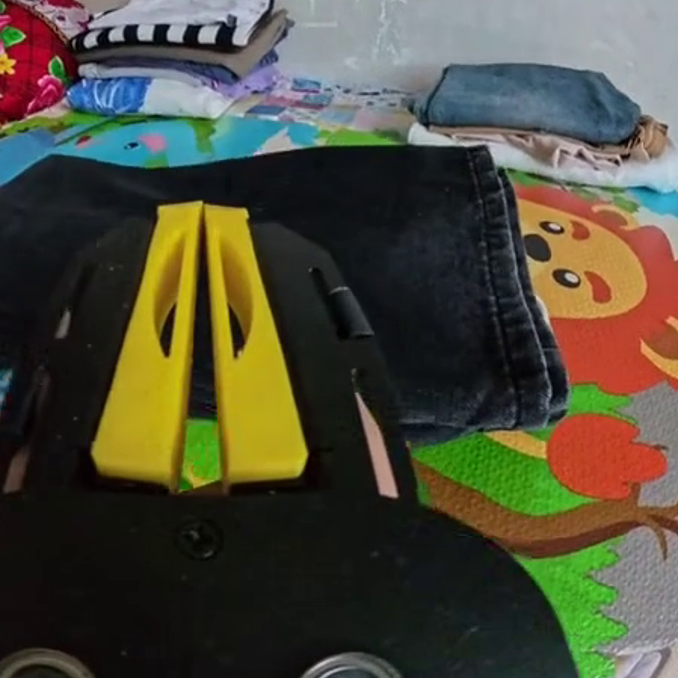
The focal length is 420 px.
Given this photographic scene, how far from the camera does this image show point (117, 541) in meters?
0.05

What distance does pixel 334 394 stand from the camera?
0.253 ft

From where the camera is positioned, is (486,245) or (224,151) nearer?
(486,245)

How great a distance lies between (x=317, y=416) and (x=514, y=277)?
8.94 inches

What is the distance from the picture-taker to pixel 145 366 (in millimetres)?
70

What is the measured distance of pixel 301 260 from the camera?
9.7cm

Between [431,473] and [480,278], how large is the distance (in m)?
0.12

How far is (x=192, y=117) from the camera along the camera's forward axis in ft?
2.18

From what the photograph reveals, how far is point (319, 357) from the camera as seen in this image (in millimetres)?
81

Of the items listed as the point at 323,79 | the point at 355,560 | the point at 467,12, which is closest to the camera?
the point at 355,560

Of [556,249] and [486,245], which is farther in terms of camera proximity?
[556,249]

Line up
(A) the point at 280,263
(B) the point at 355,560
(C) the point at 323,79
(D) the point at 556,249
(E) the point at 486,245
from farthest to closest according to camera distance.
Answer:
(C) the point at 323,79, (D) the point at 556,249, (E) the point at 486,245, (A) the point at 280,263, (B) the point at 355,560

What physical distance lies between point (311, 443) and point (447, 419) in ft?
0.55

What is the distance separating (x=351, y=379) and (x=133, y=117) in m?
0.83

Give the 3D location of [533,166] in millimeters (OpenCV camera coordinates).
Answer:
(296, -223, 570)

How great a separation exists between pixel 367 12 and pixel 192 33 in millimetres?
405

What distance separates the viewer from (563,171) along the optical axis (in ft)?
1.82

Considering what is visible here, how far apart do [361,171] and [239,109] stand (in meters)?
0.53

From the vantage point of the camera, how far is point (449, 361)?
239 mm

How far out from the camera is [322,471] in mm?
69

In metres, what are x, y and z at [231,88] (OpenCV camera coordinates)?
(-0.179, -0.455, 0.665)

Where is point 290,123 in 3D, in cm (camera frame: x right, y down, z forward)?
(-7.1, -37.1, 67.3)

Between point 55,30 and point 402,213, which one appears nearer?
point 402,213
